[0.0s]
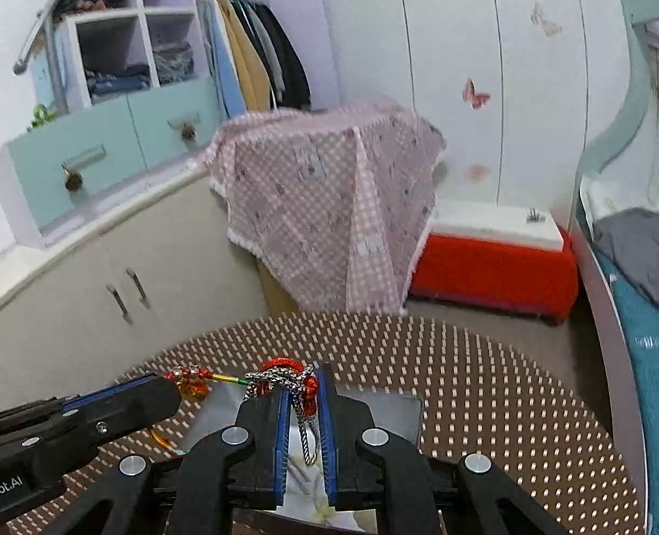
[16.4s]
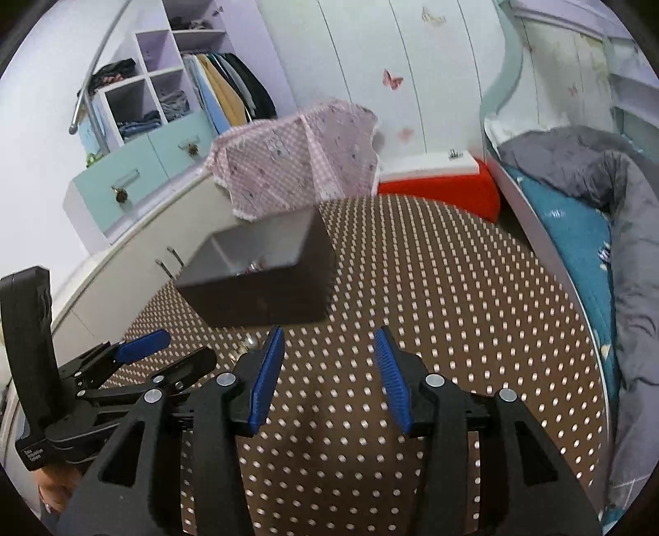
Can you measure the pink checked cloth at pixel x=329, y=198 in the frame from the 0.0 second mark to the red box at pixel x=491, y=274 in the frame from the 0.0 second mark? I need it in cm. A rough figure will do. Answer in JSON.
{"value_cm": 71}

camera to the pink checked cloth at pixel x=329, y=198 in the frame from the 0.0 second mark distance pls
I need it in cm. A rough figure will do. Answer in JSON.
{"value_cm": 87}

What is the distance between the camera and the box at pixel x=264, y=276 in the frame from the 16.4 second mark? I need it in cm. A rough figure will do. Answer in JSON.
{"value_cm": 19}

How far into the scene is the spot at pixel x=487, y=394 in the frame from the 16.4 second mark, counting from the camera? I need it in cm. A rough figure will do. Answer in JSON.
{"value_cm": 12}

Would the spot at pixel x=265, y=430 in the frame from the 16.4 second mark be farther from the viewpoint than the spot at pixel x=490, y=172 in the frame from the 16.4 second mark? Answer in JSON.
{"value": false}

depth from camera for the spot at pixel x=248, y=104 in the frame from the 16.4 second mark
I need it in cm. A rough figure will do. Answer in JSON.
{"value_cm": 111}

